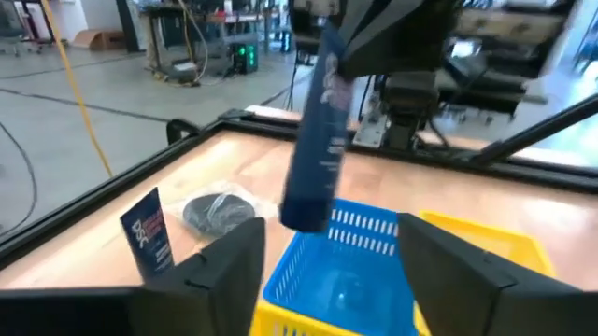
### Which should a helper touch first if told to work through the objects from left to right in this photo, the dark navy tube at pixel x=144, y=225 or the dark blue bottle at pixel x=310, y=188?
the dark navy tube

### If a vertical line is drawn on the image halfway between the dark navy tube and the dark blue bottle at pixel x=310, y=188, is the dark blue bottle at pixel x=310, y=188 to its left or right?
right

### Suppose a lens blur is added that grows stronger with distance from the camera. Which of the dark blue bottle at pixel x=310, y=188 or the dark navy tube would be less blurred?
the dark blue bottle

### Flicking between left and right images of a stereo camera here, which would appear to jump less: the dark blue bottle at pixel x=310, y=188 or the dark navy tube?
the dark navy tube

